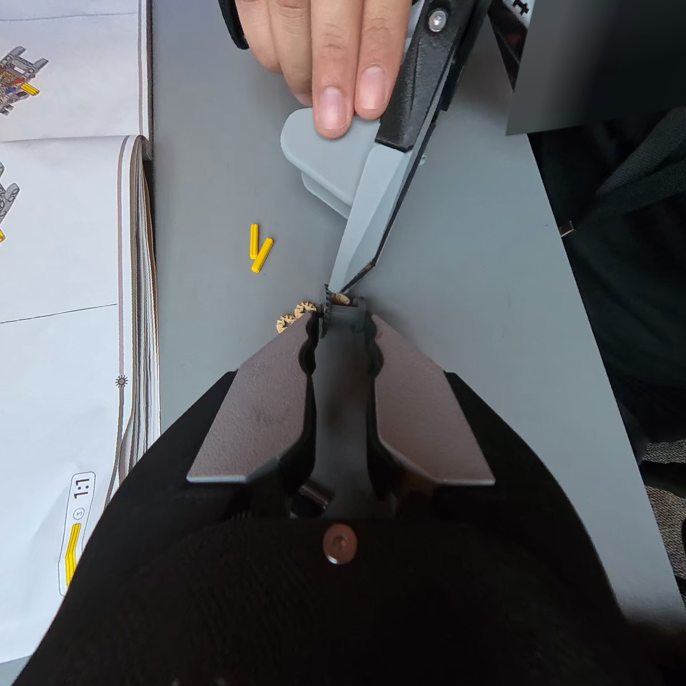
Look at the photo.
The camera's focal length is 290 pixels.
Which is closer to where the photo was taken from, point (388, 87) or point (670, 166)?
[A] point (388, 87)
[B] point (670, 166)
Answer: [A] point (388, 87)
Range to point (504, 250)?
[A] 5.7 centimetres
[B] 12.6 centimetres
[C] 18.7 centimetres
[D] 8.5 centimetres
Answer: [C] 18.7 centimetres
Estimate the real-world distance between point (272, 358) and point (670, 166).
[A] 11.9 centimetres
[B] 24.5 centimetres
Answer: [B] 24.5 centimetres
Camera-to-point (586, 255) range?
[A] 16.1 centimetres
[B] 22.6 centimetres
Answer: [B] 22.6 centimetres
Estimate the camera's range to point (294, 406).
[A] 8.2 centimetres
[B] 5.2 centimetres
[C] 12.9 centimetres
[D] 3.3 centimetres
Answer: [A] 8.2 centimetres
